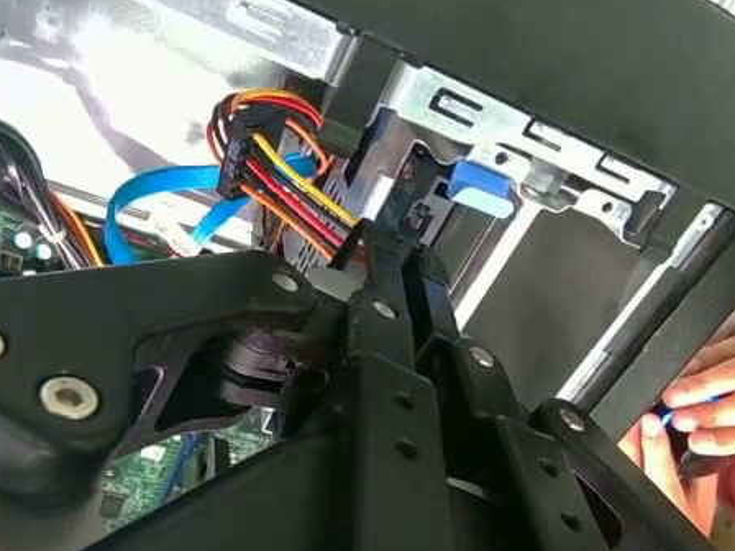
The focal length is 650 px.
Input: What's the distance to the surface at (337, 322) from the camera position, in centimetres? Leave out the unit.
Output: 12
Input: How far off is the surface at (578, 297) from whoever took this picture, in centimetres? Leave out the unit.
Output: 23
Input: How far away does the surface at (504, 63) sit from the point where this was shot, in centimetres? Leave out the unit.
Output: 14
Input: Say whether the surface at (87, 10) sits closer to the lens than the surface at (458, 72) does.
Output: no
Input: does the surface at (591, 56) sit further than 30 centimeters away from the lens
Output: no
